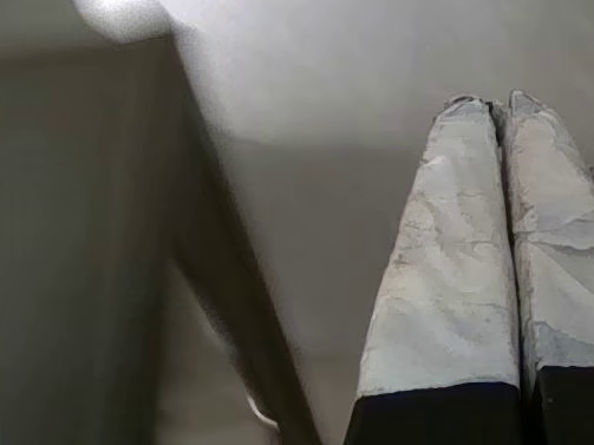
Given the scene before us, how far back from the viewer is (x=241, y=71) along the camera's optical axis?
1442 millimetres

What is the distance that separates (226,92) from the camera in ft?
4.582

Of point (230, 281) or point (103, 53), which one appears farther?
point (230, 281)

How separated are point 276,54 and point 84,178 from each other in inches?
46.28

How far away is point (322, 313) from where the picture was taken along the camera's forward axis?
101.0 centimetres

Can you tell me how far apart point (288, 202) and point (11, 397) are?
3.023 ft

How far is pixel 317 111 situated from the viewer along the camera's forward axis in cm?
131.5

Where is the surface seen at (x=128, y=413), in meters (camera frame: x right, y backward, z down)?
(-0.050, -0.251, 0.058)

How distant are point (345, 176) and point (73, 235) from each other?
2.952ft

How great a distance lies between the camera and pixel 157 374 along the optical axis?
0.281 metres

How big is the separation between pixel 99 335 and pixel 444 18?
1.312 m

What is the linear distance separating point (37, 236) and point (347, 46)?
120.1cm

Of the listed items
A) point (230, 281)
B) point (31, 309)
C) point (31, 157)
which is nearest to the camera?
point (31, 309)

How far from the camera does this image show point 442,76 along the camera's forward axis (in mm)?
1325

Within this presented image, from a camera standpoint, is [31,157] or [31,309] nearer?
[31,309]

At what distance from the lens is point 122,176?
1.063 feet

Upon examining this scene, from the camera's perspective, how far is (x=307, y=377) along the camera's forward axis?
949 millimetres

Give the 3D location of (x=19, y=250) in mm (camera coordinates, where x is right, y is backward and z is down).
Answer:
(-100, -303, 9)

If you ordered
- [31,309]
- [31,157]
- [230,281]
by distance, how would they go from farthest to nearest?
[230,281]
[31,157]
[31,309]

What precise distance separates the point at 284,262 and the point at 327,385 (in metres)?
0.214

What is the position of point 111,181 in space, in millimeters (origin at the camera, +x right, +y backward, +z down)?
(-72, -322, -17)

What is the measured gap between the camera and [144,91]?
37.0 centimetres
